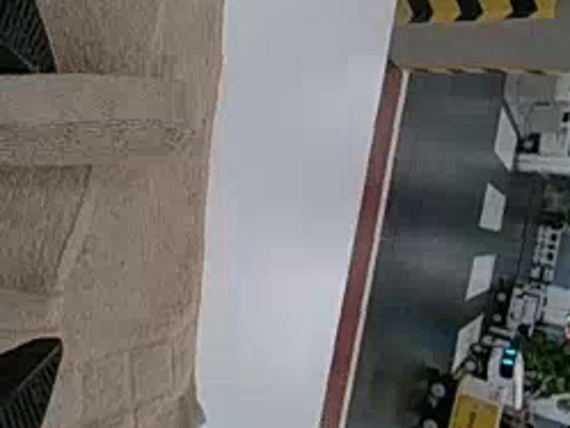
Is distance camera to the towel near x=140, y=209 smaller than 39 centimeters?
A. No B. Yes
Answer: B
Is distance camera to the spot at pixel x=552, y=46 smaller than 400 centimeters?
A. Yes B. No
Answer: A
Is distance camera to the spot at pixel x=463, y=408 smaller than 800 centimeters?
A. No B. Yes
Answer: B
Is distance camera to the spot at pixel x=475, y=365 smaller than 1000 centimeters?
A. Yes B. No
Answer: A
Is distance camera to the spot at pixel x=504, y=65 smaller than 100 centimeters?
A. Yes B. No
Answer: B
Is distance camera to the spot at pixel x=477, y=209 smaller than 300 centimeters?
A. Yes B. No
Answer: B
